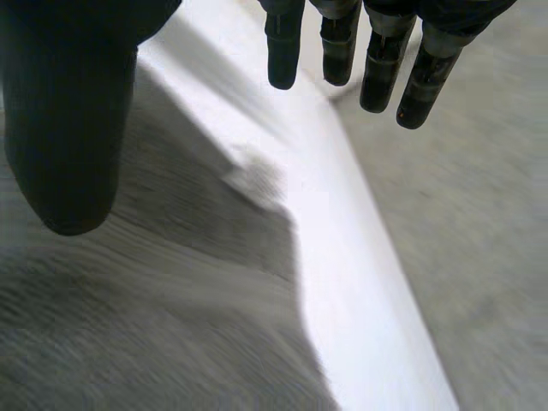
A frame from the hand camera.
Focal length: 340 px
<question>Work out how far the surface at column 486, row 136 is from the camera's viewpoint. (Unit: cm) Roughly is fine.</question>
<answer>64 cm</answer>
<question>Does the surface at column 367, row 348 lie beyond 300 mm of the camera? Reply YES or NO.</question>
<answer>YES</answer>
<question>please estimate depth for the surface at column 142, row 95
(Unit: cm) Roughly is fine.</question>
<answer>25 cm</answer>
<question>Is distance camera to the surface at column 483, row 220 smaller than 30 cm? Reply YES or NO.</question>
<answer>NO</answer>
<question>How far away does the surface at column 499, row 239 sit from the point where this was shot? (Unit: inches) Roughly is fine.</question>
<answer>23 in</answer>
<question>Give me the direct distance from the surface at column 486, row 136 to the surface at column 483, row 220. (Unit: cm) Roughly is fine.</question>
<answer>17 cm</answer>
